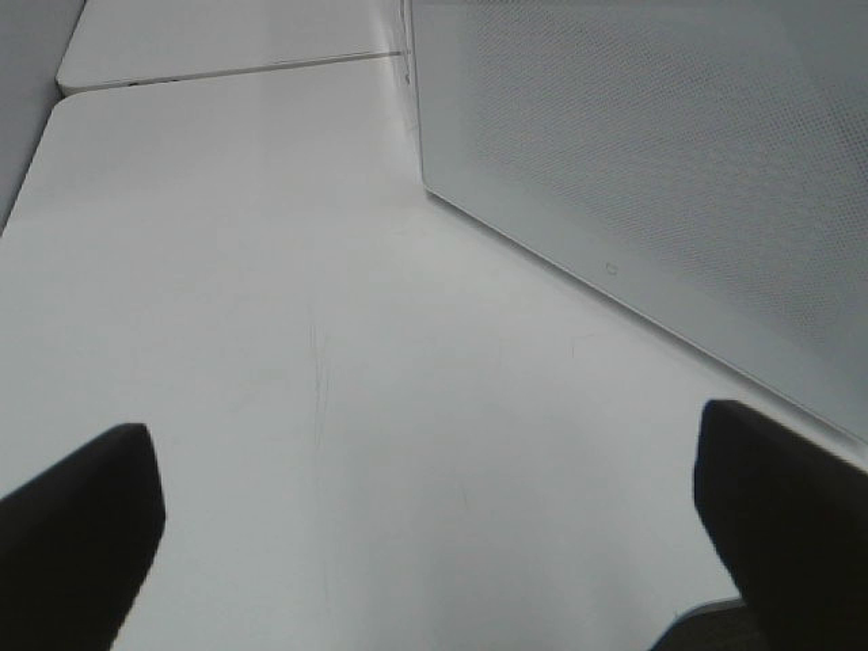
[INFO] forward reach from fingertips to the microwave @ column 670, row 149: 0.240 metres.
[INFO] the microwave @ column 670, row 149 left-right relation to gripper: Right.
